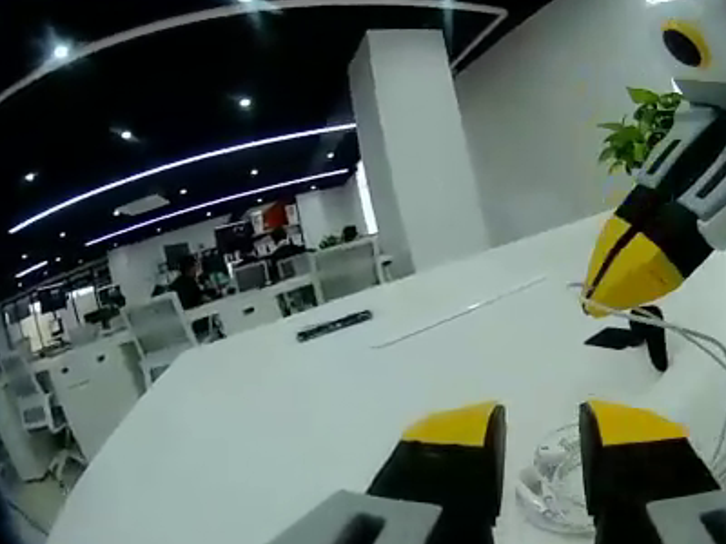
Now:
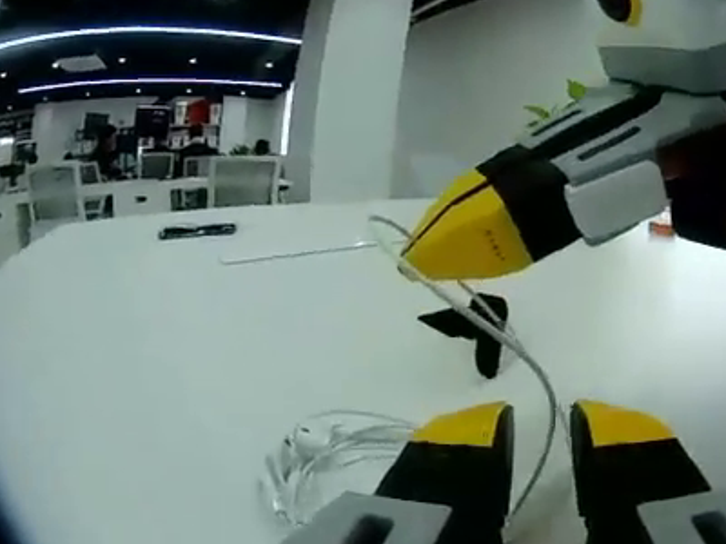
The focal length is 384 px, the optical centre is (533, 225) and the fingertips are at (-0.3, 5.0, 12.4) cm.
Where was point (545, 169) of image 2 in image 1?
[676, 210]
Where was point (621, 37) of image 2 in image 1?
[695, 75]
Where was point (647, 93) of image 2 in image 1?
out of view
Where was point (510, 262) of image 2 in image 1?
[671, 284]
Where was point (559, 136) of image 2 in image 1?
[672, 172]
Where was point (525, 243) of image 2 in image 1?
[678, 270]
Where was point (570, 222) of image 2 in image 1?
[706, 244]
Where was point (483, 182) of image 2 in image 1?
[630, 228]
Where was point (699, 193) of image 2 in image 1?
out of view
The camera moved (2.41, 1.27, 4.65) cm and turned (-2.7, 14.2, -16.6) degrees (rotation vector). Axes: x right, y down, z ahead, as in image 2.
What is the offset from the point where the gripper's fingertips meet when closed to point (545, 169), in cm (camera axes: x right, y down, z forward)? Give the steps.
Same point in image 1: (676, 210)
Lens distortion: too large to triangulate
Depth by eye ~ 13.3 cm
Right of the camera = (x - centre x) * depth / focal length = (545 - 533) * 13.3 / 384 = 0.4 cm
Down from the camera = (y - centre y) * depth / focal length = (169 - 225) * 13.3 / 384 = -1.9 cm
From the fingertips = (right, down, depth) - fingertips = (0.4, -1.9, 13.3) - (-0.3, 5.0, 12.4) = (0.7, -6.9, 0.9) cm
Between the fingers? no
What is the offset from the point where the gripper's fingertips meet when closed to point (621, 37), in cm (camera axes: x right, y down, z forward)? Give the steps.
Same point in image 1: (695, 75)
Lens distortion: too large to triangulate
Depth by eye ~ 14.8 cm
Right of the camera ~ 3.8 cm
Down from the camera ~ -8.1 cm
From the fingertips = (right, down, depth) - fingertips = (3.8, -8.1, 14.8) - (-0.3, 5.0, 12.4) = (4.1, -13.1, 2.4) cm
Between the fingers? no
